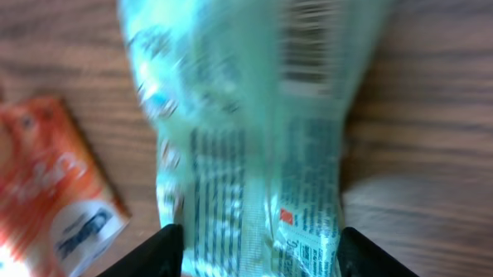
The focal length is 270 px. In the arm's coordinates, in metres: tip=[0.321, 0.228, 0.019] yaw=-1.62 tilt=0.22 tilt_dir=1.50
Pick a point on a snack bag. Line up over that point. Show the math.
Snack bag: pixel (63, 216)
Where the gripper would land: (262, 239)
Gap right in the picture ≈ -0.091 m
Gap up in the picture ≈ -0.008 m, after correcting for the viewing angle (in raw pixels, the point is above the landing spot)
Picture right, in the arm's axes = (cos(yaw), sin(yaw)) = (cos(-1.62), sin(-1.62)) = (-0.049, -0.999)
Picture up, in the arm's axes = (-sin(yaw), cos(yaw)) = (0.999, -0.049)
Move = gap right · picture right + gap up · picture up = -0.091 · (-0.049, -0.999) + (-0.008) · (0.999, -0.049) = (-0.004, 0.091) m
Goal = tip + move = (0.321, 0.228) + (-0.004, 0.091) = (0.317, 0.319) m
Length of the move = √((-0.004)² + 0.091²) = 0.091 m
Lined up to begin with (within 0.02 m)? 0.091 ≥ 0.02, so no
